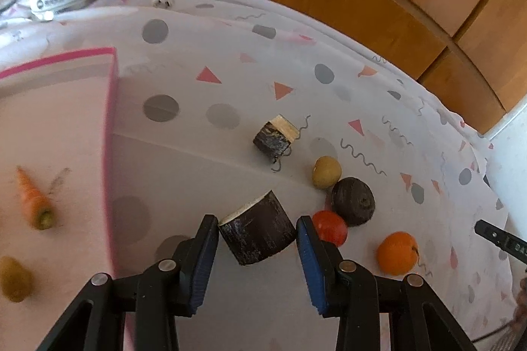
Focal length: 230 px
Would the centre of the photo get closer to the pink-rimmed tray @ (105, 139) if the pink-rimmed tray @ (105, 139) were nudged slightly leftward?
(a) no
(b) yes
a
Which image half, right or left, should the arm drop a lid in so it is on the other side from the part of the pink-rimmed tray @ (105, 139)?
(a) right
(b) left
a
